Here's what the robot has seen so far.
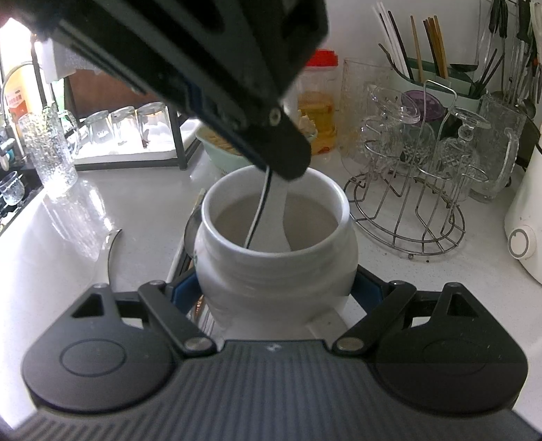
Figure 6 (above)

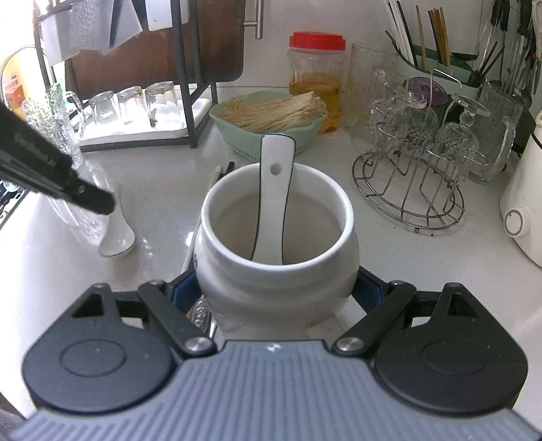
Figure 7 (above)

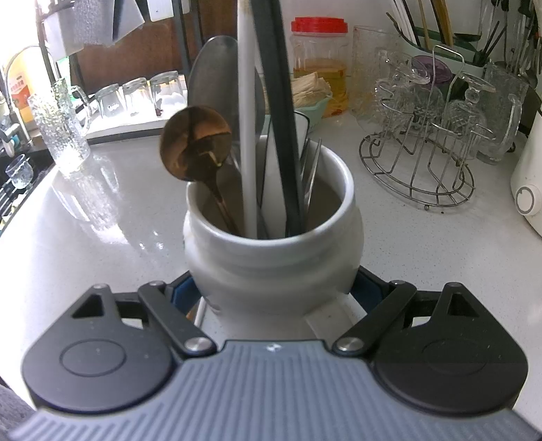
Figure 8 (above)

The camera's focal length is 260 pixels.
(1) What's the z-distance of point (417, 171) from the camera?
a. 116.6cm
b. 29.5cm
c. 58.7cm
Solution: b
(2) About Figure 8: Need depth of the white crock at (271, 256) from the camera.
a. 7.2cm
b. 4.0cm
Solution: a
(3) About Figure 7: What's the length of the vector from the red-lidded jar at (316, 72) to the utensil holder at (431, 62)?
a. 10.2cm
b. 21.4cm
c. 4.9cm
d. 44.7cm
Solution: b
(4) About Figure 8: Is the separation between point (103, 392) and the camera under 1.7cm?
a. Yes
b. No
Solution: b
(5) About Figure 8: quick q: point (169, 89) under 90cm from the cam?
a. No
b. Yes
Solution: b
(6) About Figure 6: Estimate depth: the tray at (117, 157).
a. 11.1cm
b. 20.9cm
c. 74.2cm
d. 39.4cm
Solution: d
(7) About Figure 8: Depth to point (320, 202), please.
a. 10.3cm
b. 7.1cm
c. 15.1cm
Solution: a
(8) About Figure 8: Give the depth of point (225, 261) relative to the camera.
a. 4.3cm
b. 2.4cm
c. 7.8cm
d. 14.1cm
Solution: c
